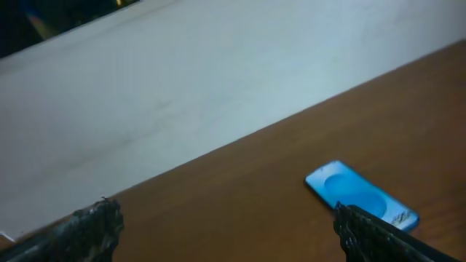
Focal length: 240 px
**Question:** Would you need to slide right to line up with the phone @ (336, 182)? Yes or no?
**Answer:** Yes.

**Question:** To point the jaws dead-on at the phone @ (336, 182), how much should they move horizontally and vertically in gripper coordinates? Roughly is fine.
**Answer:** In the gripper's frame, pointing the fingers straight at the phone @ (336, 182) calls for a shift of 17 centimetres right and 18 centimetres down.

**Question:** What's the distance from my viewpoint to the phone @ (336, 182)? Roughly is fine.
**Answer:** The phone @ (336, 182) lies at roughly 40 centimetres from the camera.

